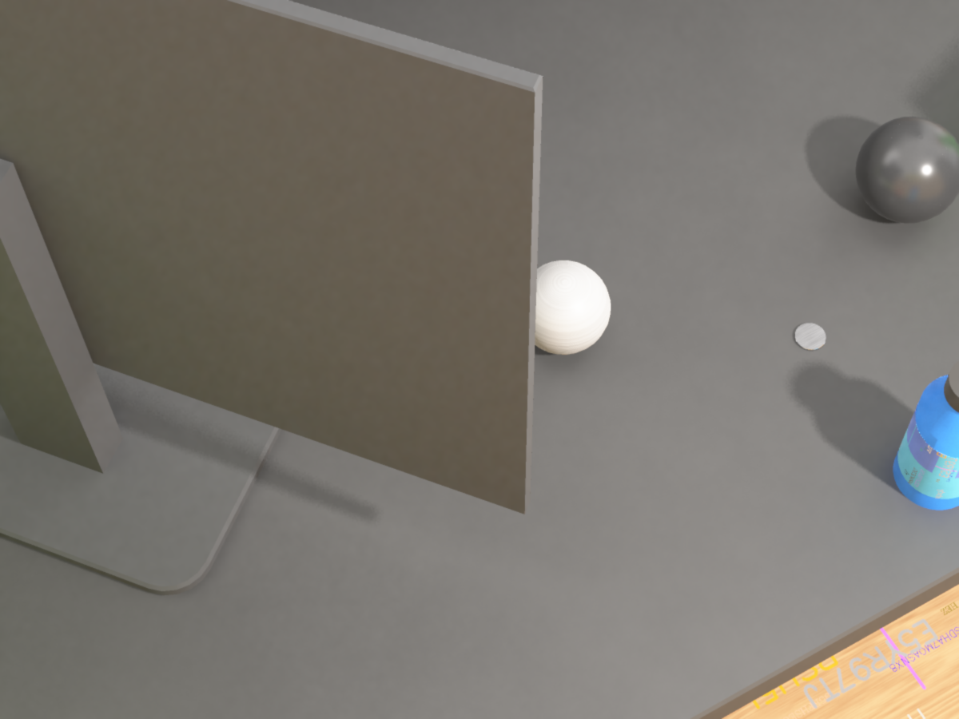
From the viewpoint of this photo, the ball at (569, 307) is 102.9 cm away.
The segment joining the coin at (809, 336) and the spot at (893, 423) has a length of 7.4 cm.
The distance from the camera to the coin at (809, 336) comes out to 107.6 cm.
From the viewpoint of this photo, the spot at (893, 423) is 104.7 cm away.
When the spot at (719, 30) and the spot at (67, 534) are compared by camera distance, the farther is the spot at (719, 30).
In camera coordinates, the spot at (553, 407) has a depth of 105.5 cm.
